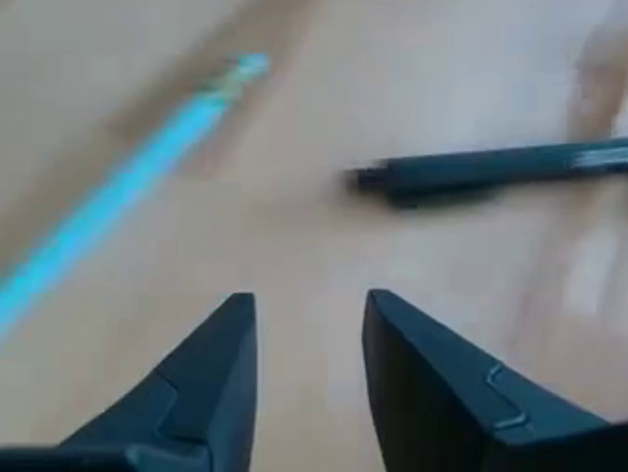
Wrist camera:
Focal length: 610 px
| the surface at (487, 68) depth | 20cm |
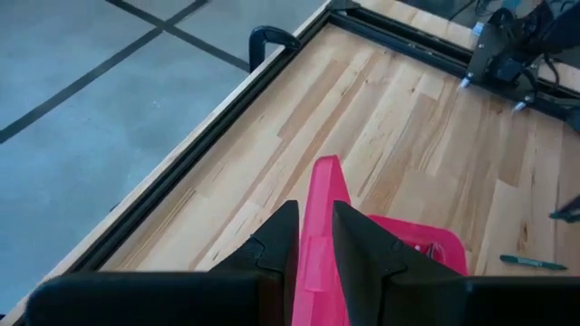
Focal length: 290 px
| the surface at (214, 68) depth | 190cm |
